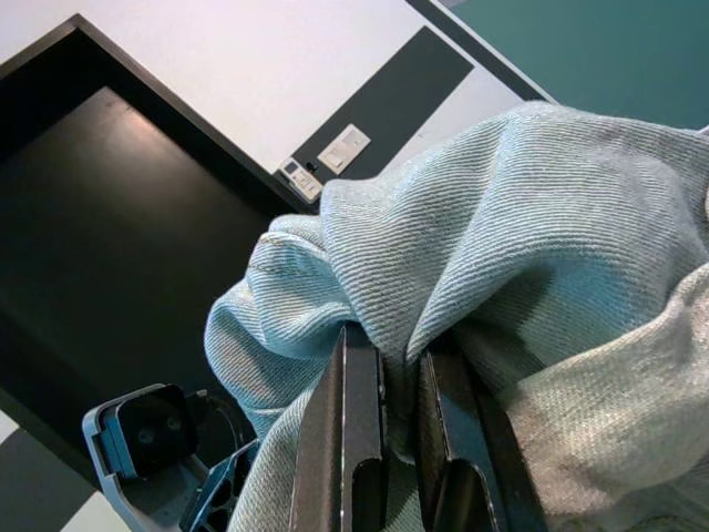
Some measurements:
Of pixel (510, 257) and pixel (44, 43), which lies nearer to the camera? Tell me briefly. Pixel (510, 257) and pixel (44, 43) differ in depth, and the closer of them is pixel (510, 257).
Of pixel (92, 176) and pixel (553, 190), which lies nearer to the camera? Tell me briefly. Pixel (92, 176) and pixel (553, 190) differ in depth, and the closer of them is pixel (553, 190).
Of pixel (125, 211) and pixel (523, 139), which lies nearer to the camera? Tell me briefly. Pixel (125, 211) and pixel (523, 139) differ in depth, and the closer of them is pixel (523, 139).
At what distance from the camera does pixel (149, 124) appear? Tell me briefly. Measured from the camera, pixel (149, 124) is 1088 mm away.
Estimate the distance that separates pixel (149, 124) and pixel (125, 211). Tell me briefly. The actual distance between pixel (149, 124) and pixel (125, 211) is close to 226 mm.
